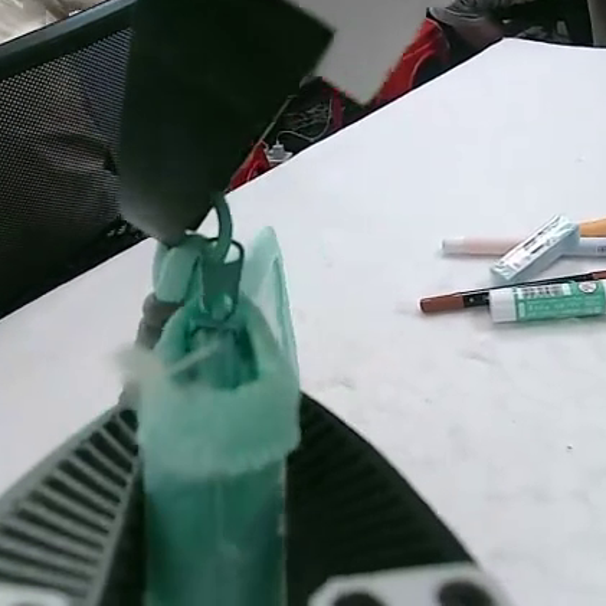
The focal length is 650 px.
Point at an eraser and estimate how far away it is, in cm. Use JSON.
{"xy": [536, 254], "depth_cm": 40.4}
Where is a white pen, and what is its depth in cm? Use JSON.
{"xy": [593, 246], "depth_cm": 40.6}
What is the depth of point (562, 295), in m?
0.372
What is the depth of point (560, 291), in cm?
37.3
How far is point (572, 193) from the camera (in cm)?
47.7
